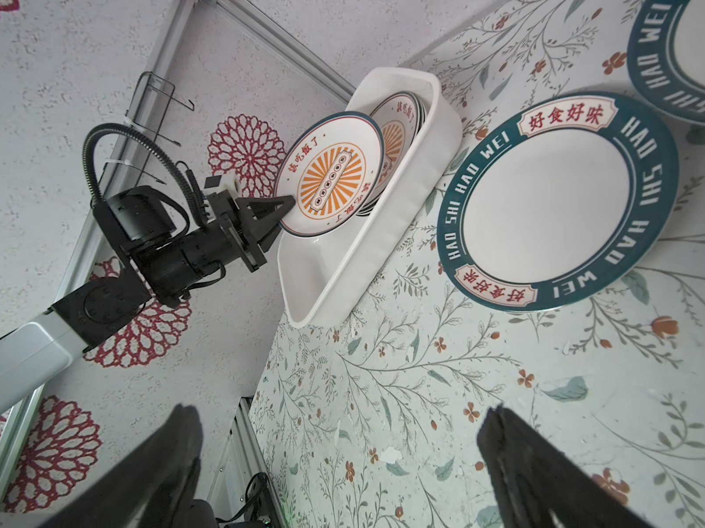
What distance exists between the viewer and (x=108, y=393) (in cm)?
56.2

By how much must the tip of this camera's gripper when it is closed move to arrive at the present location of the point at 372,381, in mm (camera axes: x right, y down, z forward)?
(27, 84, 264)

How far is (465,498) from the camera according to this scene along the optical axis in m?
0.240

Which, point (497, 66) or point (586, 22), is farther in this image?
point (497, 66)

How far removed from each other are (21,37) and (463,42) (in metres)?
0.666

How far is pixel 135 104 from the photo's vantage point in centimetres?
49.7

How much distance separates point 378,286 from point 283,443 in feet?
0.986

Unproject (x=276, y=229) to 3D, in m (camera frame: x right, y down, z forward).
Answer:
(-0.104, -0.044, 0.405)

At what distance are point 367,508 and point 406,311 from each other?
0.641 ft

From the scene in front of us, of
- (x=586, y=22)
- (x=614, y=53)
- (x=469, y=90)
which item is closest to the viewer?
(x=614, y=53)

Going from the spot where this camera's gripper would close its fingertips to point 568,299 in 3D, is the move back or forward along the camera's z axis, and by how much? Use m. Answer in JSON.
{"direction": "forward", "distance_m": 0.110}

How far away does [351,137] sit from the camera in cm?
41.6

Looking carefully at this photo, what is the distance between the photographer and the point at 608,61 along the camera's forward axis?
246 mm

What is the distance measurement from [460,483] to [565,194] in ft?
0.775

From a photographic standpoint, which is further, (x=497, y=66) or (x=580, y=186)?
(x=497, y=66)

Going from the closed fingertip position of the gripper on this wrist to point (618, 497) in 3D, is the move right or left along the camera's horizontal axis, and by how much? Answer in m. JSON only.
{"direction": "right", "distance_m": 0.155}

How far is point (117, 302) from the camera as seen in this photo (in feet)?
1.051

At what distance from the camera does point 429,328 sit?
1.031 feet

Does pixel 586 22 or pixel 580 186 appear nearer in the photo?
pixel 580 186

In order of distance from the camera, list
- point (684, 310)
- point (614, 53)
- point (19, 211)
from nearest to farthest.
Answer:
point (684, 310) → point (614, 53) → point (19, 211)

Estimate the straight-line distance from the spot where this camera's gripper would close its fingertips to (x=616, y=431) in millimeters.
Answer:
189

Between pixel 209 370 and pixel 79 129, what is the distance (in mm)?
488

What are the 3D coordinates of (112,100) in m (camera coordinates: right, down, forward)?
(-0.419, -0.267, 0.502)

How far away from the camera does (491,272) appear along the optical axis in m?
0.270

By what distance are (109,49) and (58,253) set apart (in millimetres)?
339

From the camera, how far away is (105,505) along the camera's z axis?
2.31 inches

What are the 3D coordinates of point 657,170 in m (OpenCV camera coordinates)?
(0.194, -0.056, 0.189)
